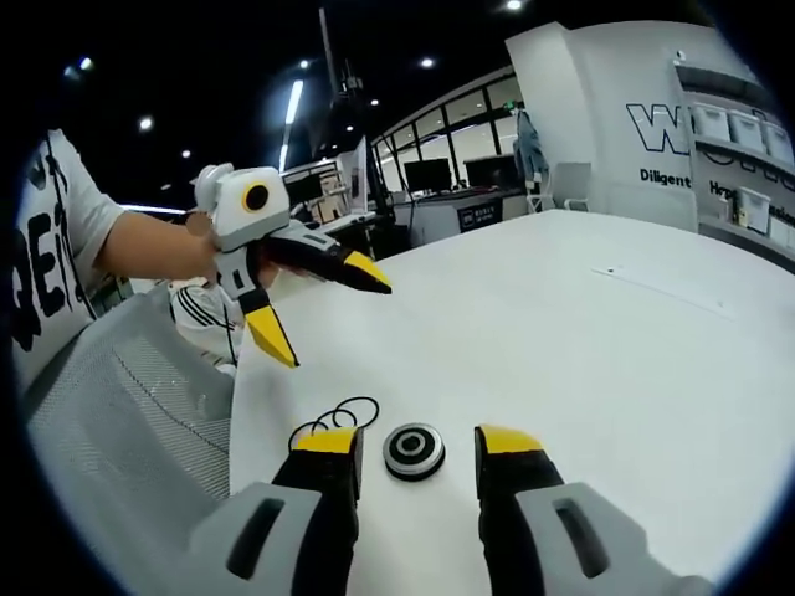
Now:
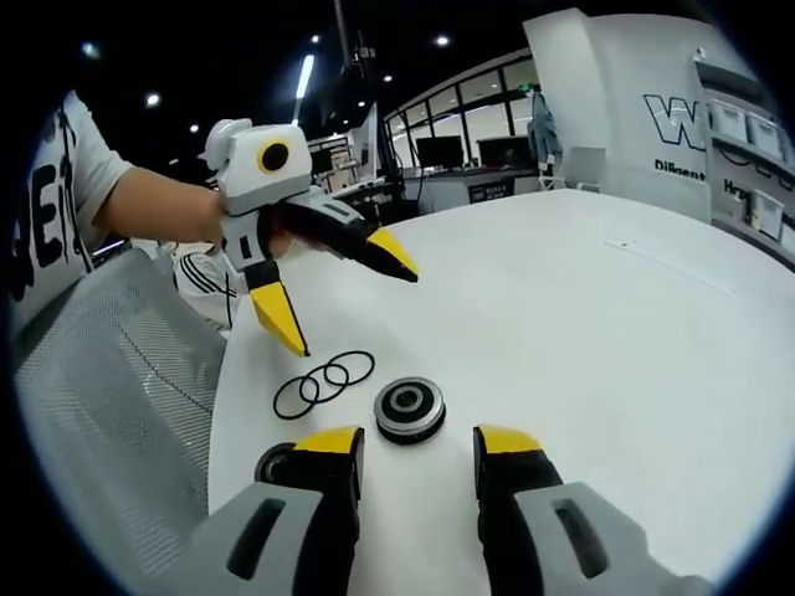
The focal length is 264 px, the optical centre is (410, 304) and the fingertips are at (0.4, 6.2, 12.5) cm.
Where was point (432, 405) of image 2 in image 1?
[434, 448]
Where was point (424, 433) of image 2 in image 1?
[426, 472]
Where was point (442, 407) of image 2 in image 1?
[442, 449]
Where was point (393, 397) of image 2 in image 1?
[399, 442]
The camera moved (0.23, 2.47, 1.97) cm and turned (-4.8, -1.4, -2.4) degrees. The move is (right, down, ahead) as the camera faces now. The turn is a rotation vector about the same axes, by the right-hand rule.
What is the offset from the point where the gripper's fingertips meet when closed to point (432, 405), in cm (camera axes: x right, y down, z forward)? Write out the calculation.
In image 1: (434, 448)
Lens distortion: too large to triangulate
Depth by eye ~ 14.5 cm
Right of the camera ~ 1.3 cm
Down from the camera ~ 5.8 cm
From the fingertips = (right, down, depth) - fingertips = (1.3, 5.8, 14.5) - (0.4, 6.2, 12.5) = (0.9, -0.4, 2.0) cm
Between the fingers? no
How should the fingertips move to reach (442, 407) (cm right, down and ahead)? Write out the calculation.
In image 1: (442, 449)
Lens distortion: too large to triangulate
Depth by eye ~ 14.6 cm
Right of the camera ~ 1.9 cm
Down from the camera ~ 6.1 cm
From the fingertips = (right, down, depth) - fingertips = (1.9, 6.1, 14.6) - (0.4, 6.2, 12.5) = (1.5, -0.1, 2.1) cm
Between the fingers? no
